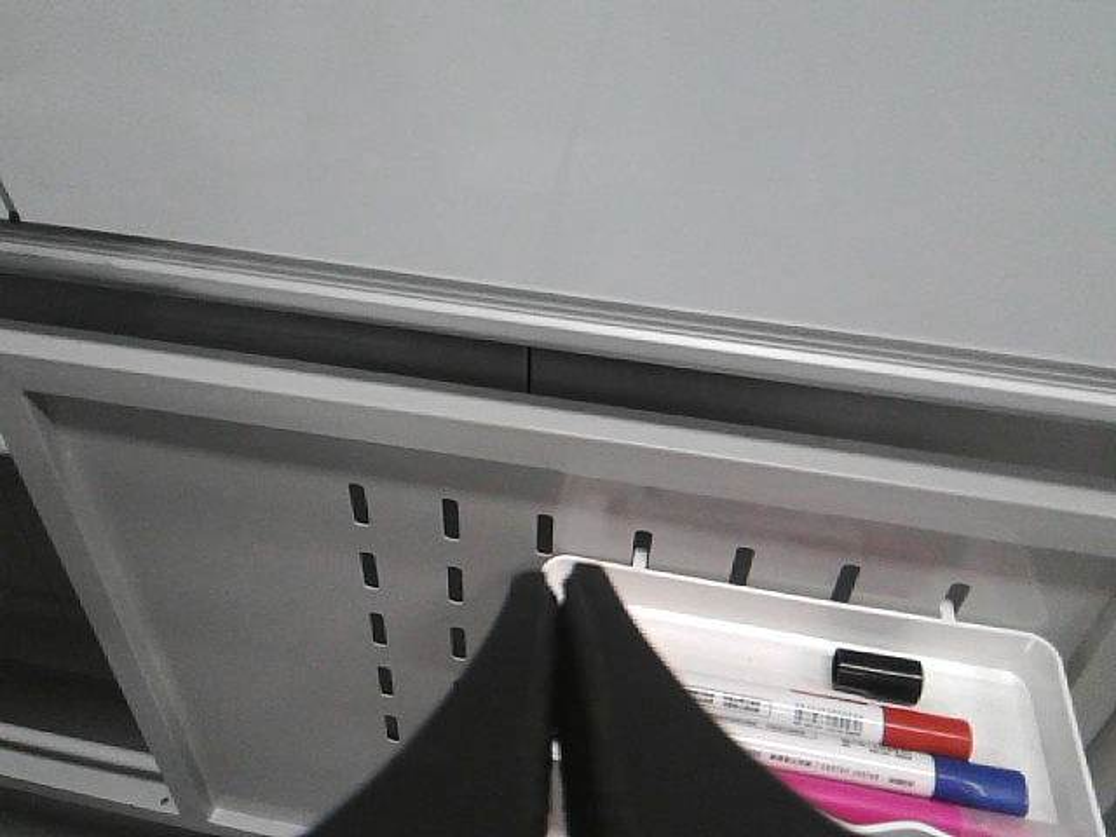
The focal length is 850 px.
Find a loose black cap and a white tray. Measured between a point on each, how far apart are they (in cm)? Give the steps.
Loose black cap: pixel (876, 673), depth ≈ 34.4 cm
White tray: pixel (1029, 670), depth ≈ 34.2 cm
Difference in the image plane ≈ 6.0 cm
Depth difference = 34.4 − 34.2 = 0.2 cm
Straight-line distance = √(difference in the image plane² + depth difference²) = √(6.0² + 0.2²) = 6.0 cm
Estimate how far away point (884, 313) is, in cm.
26.4
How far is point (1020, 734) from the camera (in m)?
0.325
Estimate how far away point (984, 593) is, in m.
0.342
